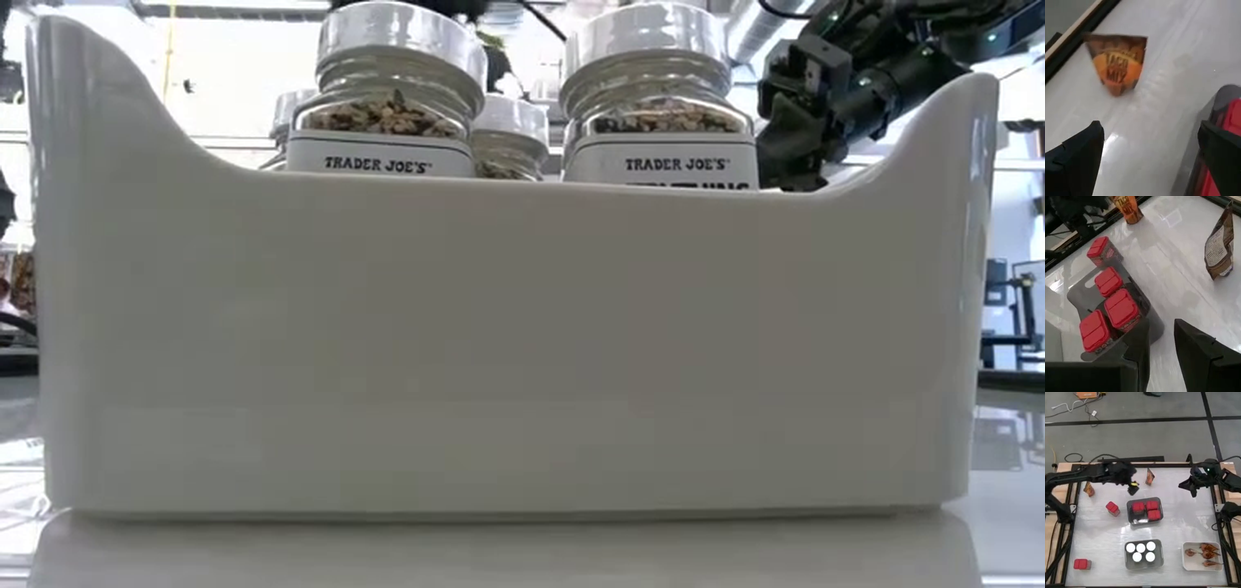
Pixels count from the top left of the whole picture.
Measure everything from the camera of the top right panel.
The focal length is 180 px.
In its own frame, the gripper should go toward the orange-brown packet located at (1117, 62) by 3.4 cm left and 2.2 cm up.
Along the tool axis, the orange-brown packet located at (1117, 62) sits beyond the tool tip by 14.4 cm.
